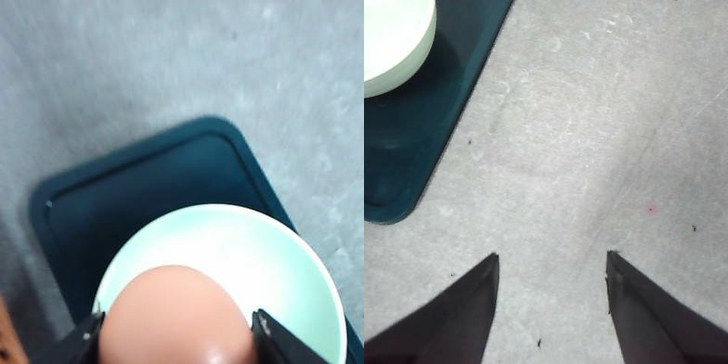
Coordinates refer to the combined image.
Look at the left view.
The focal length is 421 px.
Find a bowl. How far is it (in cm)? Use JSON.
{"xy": [274, 269], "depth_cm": 26.5}
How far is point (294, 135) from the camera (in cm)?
32.9
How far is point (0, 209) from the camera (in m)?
0.287
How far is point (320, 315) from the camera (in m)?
0.241
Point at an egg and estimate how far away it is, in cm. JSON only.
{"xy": [178, 358], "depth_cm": 9.8}
